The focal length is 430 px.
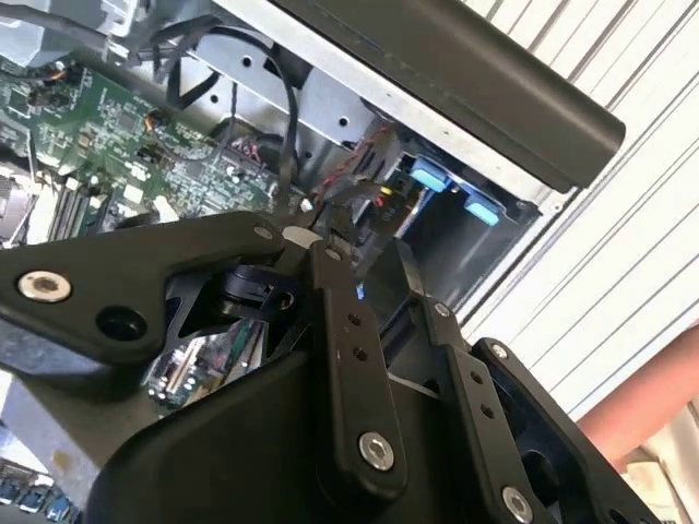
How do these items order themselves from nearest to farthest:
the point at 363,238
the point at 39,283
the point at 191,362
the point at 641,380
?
the point at 39,283 → the point at 363,238 → the point at 191,362 → the point at 641,380

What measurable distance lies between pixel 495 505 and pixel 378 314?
0.073 m

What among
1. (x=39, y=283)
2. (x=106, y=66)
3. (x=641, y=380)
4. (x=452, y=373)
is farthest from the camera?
(x=641, y=380)

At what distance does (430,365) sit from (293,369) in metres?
0.036

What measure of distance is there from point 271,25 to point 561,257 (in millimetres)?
331

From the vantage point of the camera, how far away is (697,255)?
0.386 meters

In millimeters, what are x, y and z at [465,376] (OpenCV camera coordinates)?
(25, 24, 90)

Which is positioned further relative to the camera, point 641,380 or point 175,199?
point 641,380

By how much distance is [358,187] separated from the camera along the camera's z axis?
0.199 meters

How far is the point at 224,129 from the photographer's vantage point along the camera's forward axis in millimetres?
334

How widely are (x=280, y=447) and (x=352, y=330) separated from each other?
0.093ft

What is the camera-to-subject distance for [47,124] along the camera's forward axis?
32.6 centimetres

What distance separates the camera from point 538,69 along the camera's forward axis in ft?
0.561

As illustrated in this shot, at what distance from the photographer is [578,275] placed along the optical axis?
0.399 meters

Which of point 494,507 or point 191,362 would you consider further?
point 191,362

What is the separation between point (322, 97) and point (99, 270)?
0.193 meters

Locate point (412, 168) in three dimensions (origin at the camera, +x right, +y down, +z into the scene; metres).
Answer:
(0.029, -0.043, 0.199)

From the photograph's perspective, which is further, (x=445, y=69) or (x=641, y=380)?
(x=641, y=380)

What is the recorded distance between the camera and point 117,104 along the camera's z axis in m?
0.319

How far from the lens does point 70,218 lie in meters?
0.347

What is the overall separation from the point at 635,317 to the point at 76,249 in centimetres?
47.7

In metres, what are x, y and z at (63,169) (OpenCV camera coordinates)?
(-0.226, -0.073, 0.340)

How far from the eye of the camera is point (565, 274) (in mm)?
398
